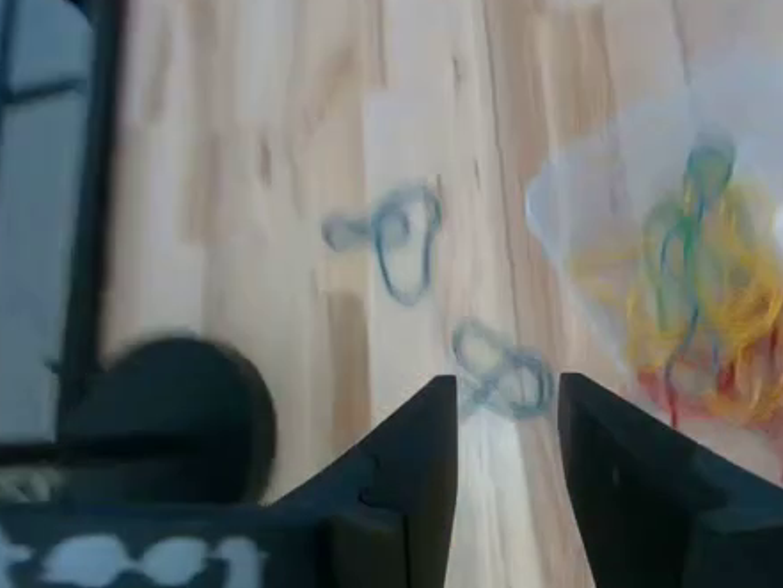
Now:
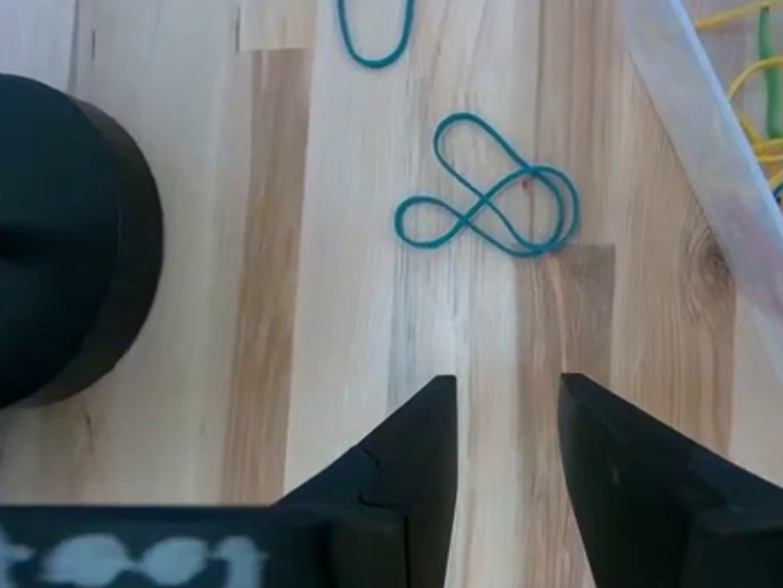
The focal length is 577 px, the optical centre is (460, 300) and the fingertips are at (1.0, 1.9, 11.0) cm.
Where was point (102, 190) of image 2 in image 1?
[239, 408]
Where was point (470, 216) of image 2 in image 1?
[482, 396]
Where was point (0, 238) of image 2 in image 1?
[168, 441]
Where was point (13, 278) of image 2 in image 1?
[172, 467]
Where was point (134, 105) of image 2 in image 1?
[251, 342]
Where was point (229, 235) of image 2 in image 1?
[322, 434]
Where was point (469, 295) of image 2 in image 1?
[489, 447]
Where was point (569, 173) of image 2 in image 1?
[542, 361]
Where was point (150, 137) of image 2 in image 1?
[264, 363]
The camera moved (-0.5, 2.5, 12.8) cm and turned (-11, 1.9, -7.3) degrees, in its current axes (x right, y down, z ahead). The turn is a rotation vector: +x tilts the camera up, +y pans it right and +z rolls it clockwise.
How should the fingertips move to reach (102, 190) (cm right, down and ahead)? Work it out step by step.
In image 1: (239, 408)
Lens distortion: small
Corrected for the turn = (239, 408) rotated by (11, -1.9, 7.3) degrees = (215, 267)
Disparity in x = 215 - 102 = 113 px
Pixels from centre = 215 - 460 = -245 px
Depth = (focal length · move right - pixels from centre · move ahead) / disparity = (577 · (-0.5) - (-245) · 12.8) / 113 = (-288.5 - (-3136)) / 113 = 2847.5 / 113 = 25.2 cm
Right of the camera ≈ -15.8 cm
Down from the camera ≈ -4.9 cm
From the fingertips = (right, down, depth) - fingertips = (-15.8, -4.9, 25.2) - (1.0, 1.9, 11.0) = (-16.8, -6.8, 14.2) cm
Between the fingers? no
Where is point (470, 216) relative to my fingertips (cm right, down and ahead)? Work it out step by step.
In image 1: (482, 396)
Lens distortion: small
Corrected for the turn = (482, 396) rotated by (11, -1.9, 7.3) degrees = (457, 285)
Disparity in y = 285 - 216 = 69 px
Pixels from centre = 285 - 300 = -15 px
Depth = (focal length · move down - pixels from centre · move ahead) / disparity = (577 · 2.5 - (-15) · 12.8) / 69 = (1442.5 - (-192)) / 69 = 1634.5 / 69 = 23.7 cm
Right of the camera = (x - centre x) · depth / focal length = (470 - 460) · 23.7 / 577 = 0.4 cm
Down from the camera = (y - centre y) · depth / focal length = (216 - 300) · 23.7 / 577 = -3.5 cm
From the fingertips = (right, down, depth) - fingertips = (0.4, -3.5, 23.7) - (1.0, 1.9, 11.0) = (-0.6, -5.4, 12.7) cm
Between the fingers? no
